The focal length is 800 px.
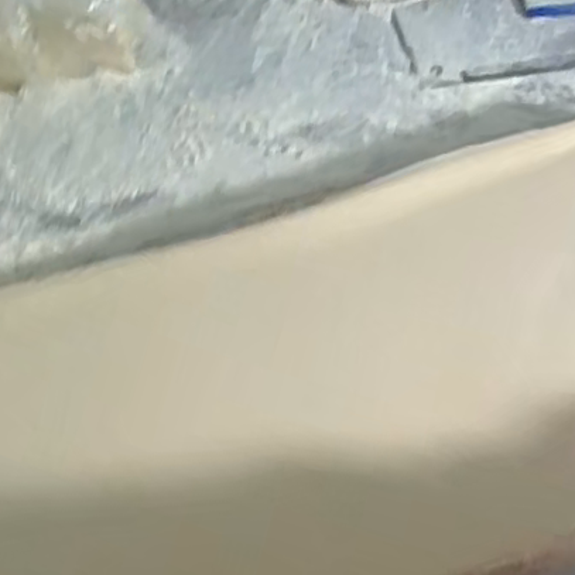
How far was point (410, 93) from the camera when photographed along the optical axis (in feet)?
2.513

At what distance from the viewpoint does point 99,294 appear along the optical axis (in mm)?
506

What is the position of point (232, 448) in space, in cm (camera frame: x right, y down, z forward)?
(-3.4, 9.8, 48.2)

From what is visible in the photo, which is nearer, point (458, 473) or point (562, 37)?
point (458, 473)

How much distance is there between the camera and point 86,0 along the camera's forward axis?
26.53 inches

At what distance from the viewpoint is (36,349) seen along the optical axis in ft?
1.578

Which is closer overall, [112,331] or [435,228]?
[112,331]

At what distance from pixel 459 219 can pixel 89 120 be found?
13.99 inches

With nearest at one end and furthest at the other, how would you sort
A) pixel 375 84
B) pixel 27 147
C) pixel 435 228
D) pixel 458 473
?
pixel 458 473 → pixel 435 228 → pixel 27 147 → pixel 375 84

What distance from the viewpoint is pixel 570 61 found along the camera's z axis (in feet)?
2.614

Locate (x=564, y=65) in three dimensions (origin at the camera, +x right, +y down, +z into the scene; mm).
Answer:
(257, -209, 794)

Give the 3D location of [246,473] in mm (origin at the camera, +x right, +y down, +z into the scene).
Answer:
(-25, 111, 476)

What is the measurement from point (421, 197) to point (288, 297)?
0.116 m

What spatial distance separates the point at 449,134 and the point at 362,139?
0.261 feet

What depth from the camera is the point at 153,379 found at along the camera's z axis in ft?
1.620

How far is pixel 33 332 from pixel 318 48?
444 millimetres

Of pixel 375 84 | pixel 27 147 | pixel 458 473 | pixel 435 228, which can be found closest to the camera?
pixel 458 473

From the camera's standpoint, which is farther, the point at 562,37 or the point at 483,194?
the point at 562,37

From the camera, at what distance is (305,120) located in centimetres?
74.5

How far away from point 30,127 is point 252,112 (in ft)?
0.673

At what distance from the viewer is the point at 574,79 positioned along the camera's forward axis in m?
0.792

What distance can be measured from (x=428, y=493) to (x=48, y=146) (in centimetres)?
44.9

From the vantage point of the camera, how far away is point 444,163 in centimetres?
57.0
